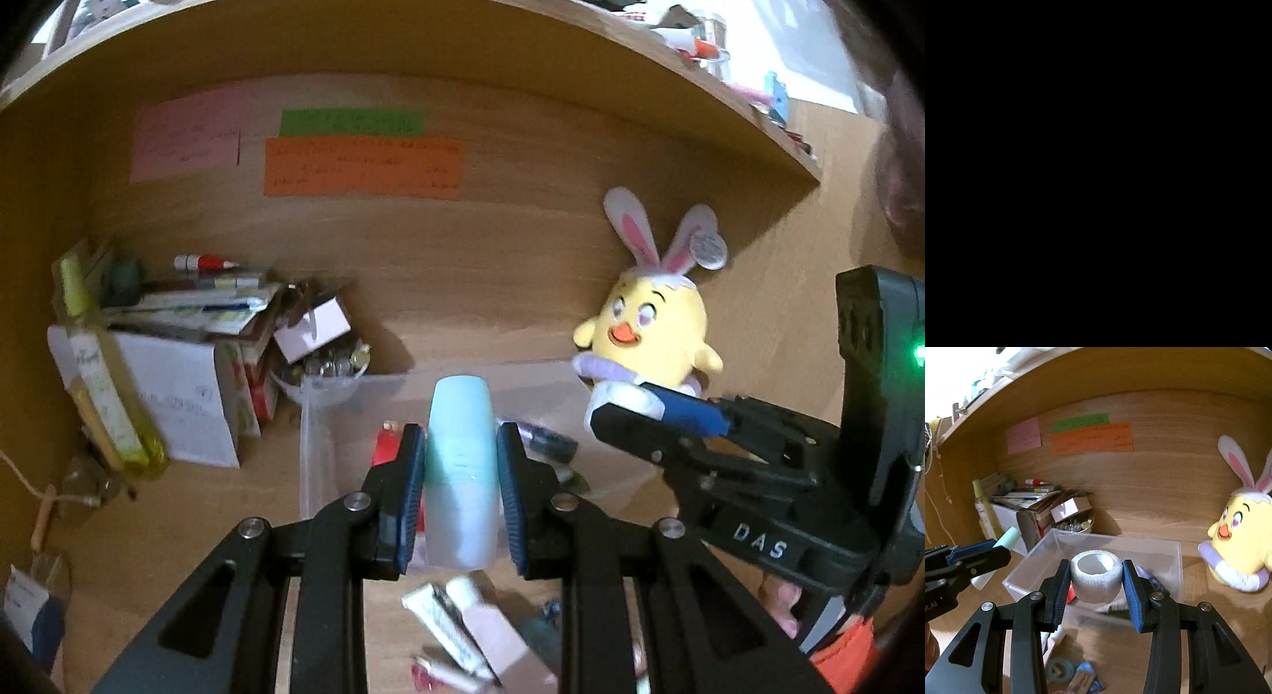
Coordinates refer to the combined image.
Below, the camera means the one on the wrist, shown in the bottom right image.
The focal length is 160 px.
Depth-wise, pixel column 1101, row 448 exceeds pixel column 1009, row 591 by 121 mm.
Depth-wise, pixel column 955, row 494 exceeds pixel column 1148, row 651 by 185 mm.
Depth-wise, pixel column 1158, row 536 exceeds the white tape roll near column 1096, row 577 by 290 mm.
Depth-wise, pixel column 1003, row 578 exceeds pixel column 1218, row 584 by 81 mm.
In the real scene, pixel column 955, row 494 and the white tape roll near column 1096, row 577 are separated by 513 mm, point to point.
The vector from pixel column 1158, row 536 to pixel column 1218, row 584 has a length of 191 mm.
